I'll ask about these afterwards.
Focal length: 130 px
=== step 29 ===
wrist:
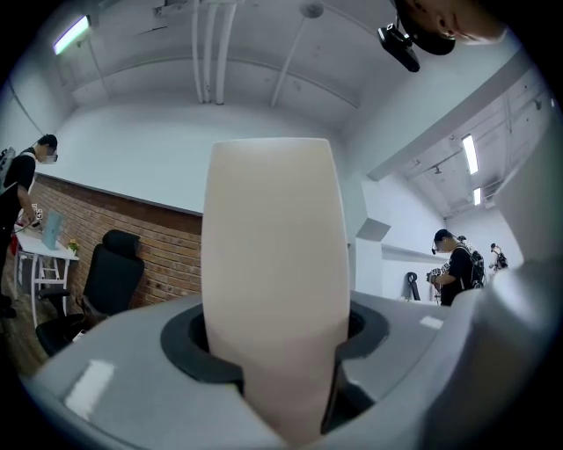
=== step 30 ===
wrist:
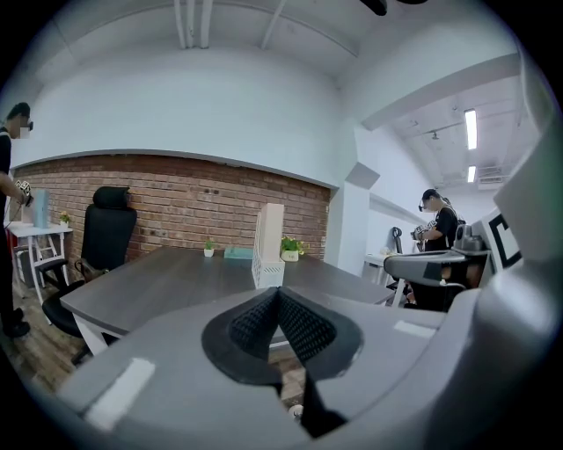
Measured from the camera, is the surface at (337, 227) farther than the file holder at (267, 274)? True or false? True
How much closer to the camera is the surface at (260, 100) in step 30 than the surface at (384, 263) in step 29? 0.54 m
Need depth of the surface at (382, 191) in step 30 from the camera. 1.48 m
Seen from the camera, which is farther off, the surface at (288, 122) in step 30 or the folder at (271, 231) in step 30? The surface at (288, 122) in step 30
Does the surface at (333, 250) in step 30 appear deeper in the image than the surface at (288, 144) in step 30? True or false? True
